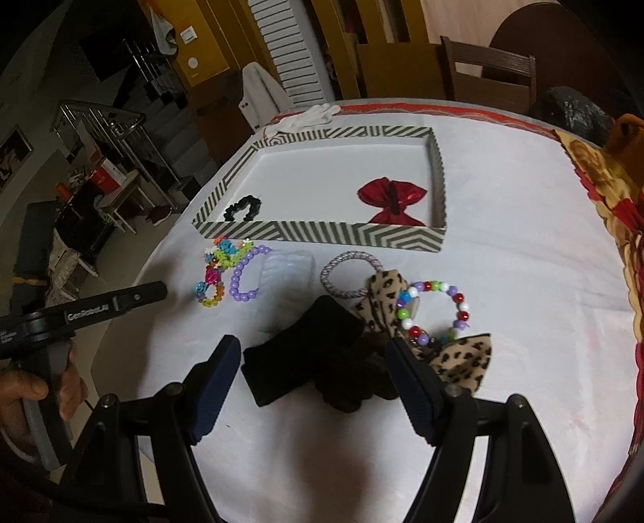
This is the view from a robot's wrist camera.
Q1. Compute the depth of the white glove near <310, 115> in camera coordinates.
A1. 19.8 inches.

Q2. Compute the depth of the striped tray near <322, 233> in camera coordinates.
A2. 10.3 inches.

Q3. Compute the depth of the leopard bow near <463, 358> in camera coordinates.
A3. 5.5 inches.

